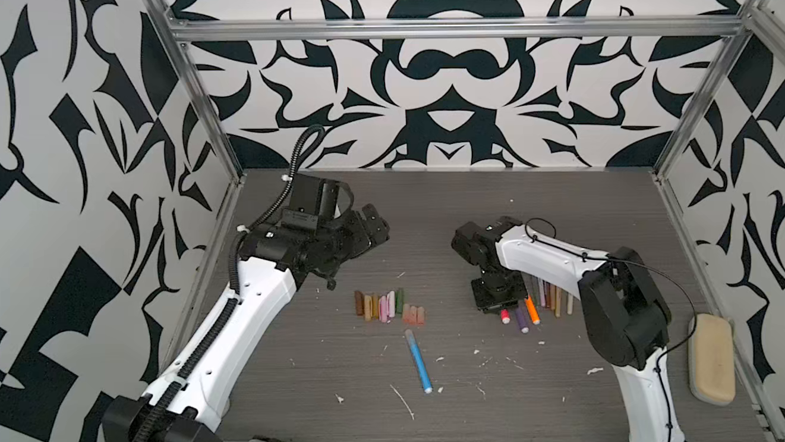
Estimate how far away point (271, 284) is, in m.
0.505
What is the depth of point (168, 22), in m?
0.921
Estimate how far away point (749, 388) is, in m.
0.898
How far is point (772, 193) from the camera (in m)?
0.879
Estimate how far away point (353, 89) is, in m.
1.091
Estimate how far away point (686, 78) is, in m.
1.049
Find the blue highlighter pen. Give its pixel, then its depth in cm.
(412, 342), 90.6 cm
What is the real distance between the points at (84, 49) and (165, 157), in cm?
26.8
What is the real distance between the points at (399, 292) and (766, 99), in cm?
84.8
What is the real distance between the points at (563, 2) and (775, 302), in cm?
73.2
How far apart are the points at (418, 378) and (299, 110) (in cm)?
70.5
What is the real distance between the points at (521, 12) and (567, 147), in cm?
41.2
